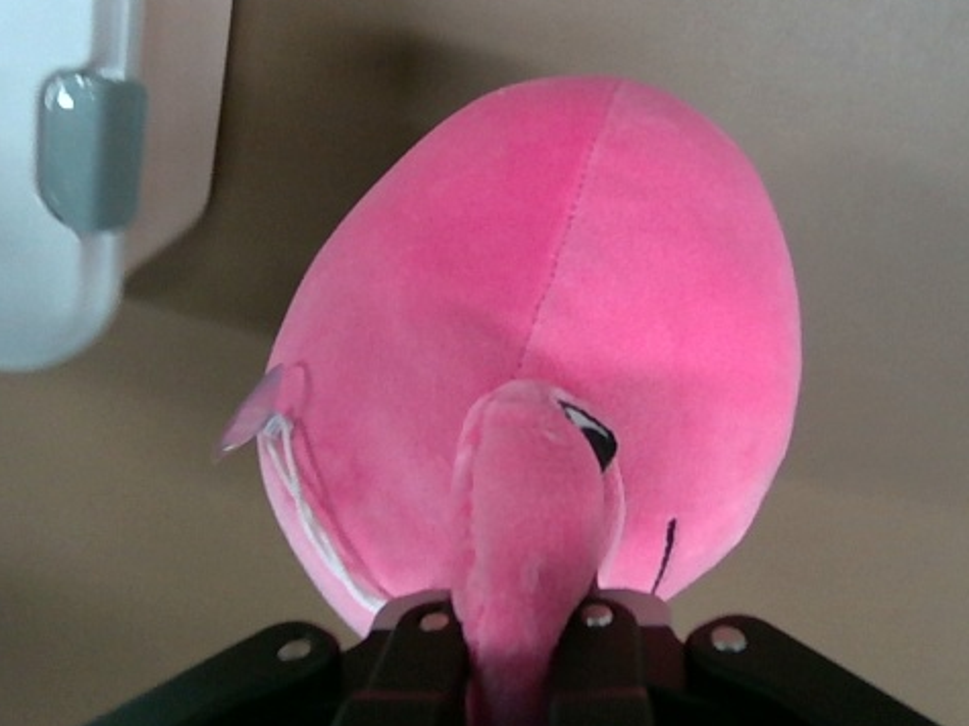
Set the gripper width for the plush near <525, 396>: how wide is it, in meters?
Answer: That'd be about 0.139 m.
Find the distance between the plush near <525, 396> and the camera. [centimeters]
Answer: It's 14.9 cm away.
